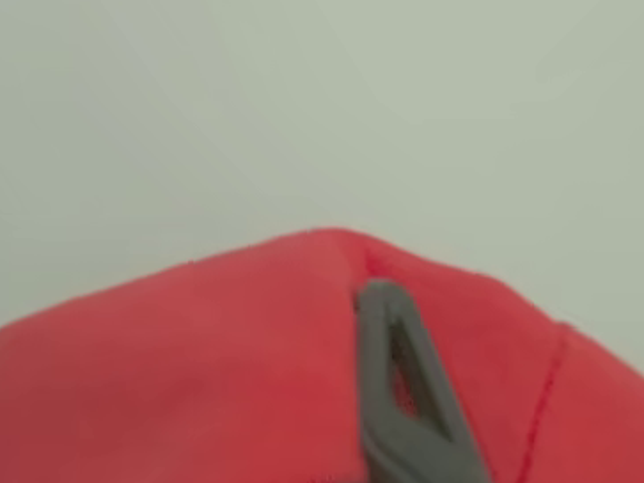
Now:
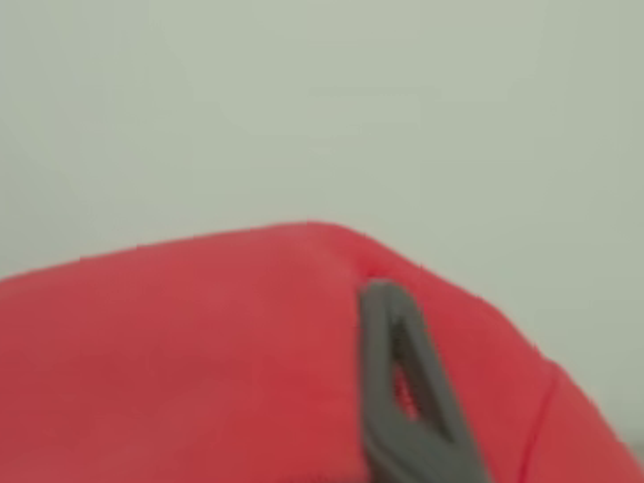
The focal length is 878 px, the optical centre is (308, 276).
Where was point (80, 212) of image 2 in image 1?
[346, 193]
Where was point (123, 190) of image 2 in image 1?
[387, 175]
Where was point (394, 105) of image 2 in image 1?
out of view
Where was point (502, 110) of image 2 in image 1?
out of view
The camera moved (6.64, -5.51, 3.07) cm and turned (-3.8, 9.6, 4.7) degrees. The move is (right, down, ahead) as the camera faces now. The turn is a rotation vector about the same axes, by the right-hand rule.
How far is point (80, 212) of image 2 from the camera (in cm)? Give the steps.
Same point in image 1: (346, 193)
Lens distortion: small
With the camera's turn undone = (346, 193) rotated by (3.8, -9.6, -4.7) degrees = (189, 136)
Parallax in x = 189 - 80 = 109 px
Pixels from centre = 189 - 308 = -119 px
Depth = (focal length * move right - pixels from centre * move ahead) / parallax = (878 * 6.64 - (-119) * 3.07) / 109 = (5829.92 - (-365.33)) / 109 = 6195.25 / 109 = 56.8 cm
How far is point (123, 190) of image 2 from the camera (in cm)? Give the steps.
Same point in image 1: (387, 175)
Lens distortion: small
With the camera's turn undone = (387, 175) rotated by (3.8, -9.6, -4.7) degrees = (229, 115)
Parallax in x = 229 - 123 = 106 px
Pixels from centre = 229 - 308 = -79 px
Depth = (focal length * move right - pixels from centre * move ahead) / parallax = (878 * 6.64 - (-79) * 3.07) / 106 = (5829.92 - (-242.53)) / 106 = 6072.45 / 106 = 57.3 cm
